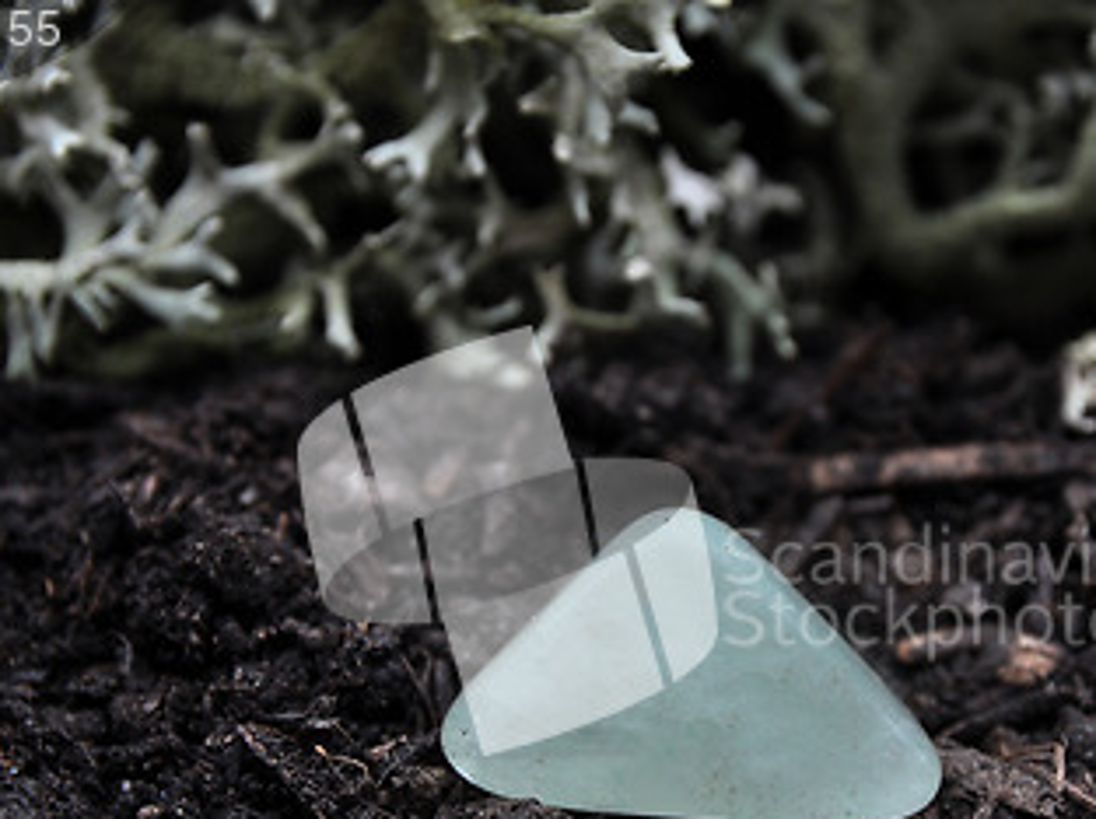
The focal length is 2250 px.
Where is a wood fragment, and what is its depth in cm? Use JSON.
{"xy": [1006, 463], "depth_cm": 13.3}
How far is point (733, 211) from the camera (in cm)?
14.2
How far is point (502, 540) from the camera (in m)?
0.126
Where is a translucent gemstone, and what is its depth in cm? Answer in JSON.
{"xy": [691, 694], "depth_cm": 11.4}
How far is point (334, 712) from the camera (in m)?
0.115
